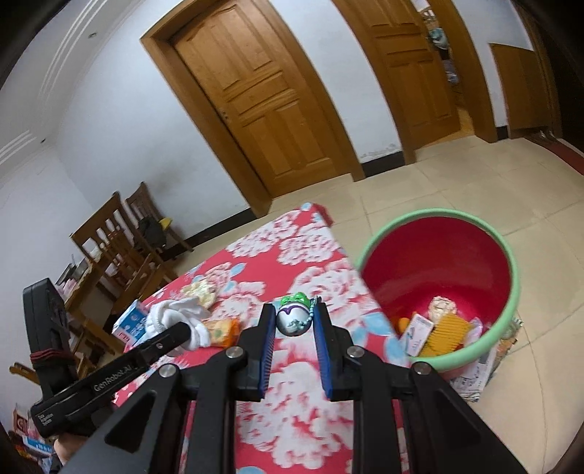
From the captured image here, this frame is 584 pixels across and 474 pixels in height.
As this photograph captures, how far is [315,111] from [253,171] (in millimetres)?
802

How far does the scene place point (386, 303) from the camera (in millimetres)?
407

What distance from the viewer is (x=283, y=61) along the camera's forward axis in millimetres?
1230

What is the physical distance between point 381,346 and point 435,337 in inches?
10.95

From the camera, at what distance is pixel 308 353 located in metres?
0.23

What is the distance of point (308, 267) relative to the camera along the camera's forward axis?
1.097 feet

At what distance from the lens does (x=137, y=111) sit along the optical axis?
131.2cm

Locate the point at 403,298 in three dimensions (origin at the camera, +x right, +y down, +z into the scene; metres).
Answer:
(0.232, 0.093, 0.425)

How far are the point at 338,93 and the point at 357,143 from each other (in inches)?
15.69

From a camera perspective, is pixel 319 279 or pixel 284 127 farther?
pixel 284 127

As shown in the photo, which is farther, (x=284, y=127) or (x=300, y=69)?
(x=284, y=127)

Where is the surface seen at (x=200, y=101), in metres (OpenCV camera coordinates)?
(-0.752, -1.248, 1.407)

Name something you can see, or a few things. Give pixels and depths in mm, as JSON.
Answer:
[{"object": "red bin", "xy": [438, 263], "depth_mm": 358}, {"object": "small silver-and-green toy ball", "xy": [292, 321], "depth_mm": 116}]

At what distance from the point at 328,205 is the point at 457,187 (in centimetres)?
91.5

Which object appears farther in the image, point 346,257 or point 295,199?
point 295,199

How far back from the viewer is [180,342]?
0.17 m

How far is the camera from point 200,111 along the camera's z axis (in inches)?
55.16

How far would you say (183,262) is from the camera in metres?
2.16
